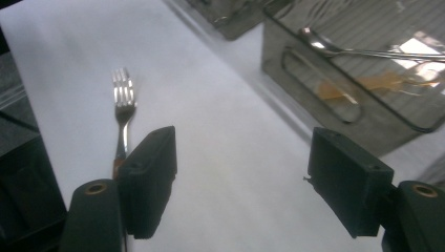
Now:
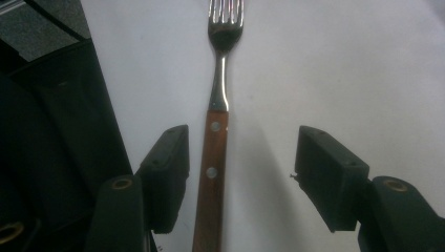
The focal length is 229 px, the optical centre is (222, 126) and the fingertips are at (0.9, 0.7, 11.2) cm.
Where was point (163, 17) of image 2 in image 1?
[87, 109]
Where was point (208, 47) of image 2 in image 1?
[115, 122]
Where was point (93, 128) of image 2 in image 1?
[44, 197]
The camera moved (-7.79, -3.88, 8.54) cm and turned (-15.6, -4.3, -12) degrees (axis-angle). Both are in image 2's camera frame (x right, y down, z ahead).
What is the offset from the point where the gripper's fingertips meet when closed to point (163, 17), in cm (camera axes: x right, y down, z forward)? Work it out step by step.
Same point in image 1: (87, 109)
Lens distortion: small
With the camera's turn undone = (87, 109) rotated by (15.6, 4.3, 12) degrees = (113, 18)
Parallax in x = 113 - 163 = -50 px
Pixels from centre = 113 - 222 = -109 px
Depth = (focal length * move right - pixels from centre * move ahead) / parallax = (229 * (-7.79) - (-109) * 8.54) / (-50) = (-1783.91 - (-930.86)) / (-50) = -853.05 / (-50) = 17.1 cm
Right of the camera = (x - centre x) * depth / focal length = (163 - 222) * 17.1 / 229 = -4.4 cm
Down from the camera = (y - centre y) * depth / focal length = (17 - 126) * 17.1 / 229 = -8.1 cm
From the fingertips = (right, down, depth) - fingertips = (-4.4, -8.1, 17.1) - (0.9, 0.7, 11.2) = (-5.3, -8.8, 5.9) cm
Between the fingers? no
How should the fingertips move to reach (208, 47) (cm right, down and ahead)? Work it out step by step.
Same point in image 1: (115, 122)
Lens distortion: small
With the camera's turn undone = (115, 122) rotated by (15.6, 4.3, 12) degrees = (140, 38)
Parallax in x = 140 - 208 = -68 px
Pixels from centre = 140 - 222 = -82 px
Depth = (focal length * move right - pixels from centre * move ahead) / parallax = (229 * (-7.79) - (-82) * 8.54) / (-68) = (-1783.91 - (-700.28)) / (-68) = -1083.63 / (-68) = 15.9 cm
Right of the camera = (x - centre x) * depth / focal length = (208 - 222) * 15.9 / 229 = -1.0 cm
Down from the camera = (y - centre y) * depth / focal length = (47 - 126) * 15.9 / 229 = -5.5 cm
From the fingertips = (right, down, depth) - fingertips = (-1.0, -5.5, 15.9) - (0.9, 0.7, 11.2) = (-1.9, -6.2, 4.7) cm
Between the fingers? no
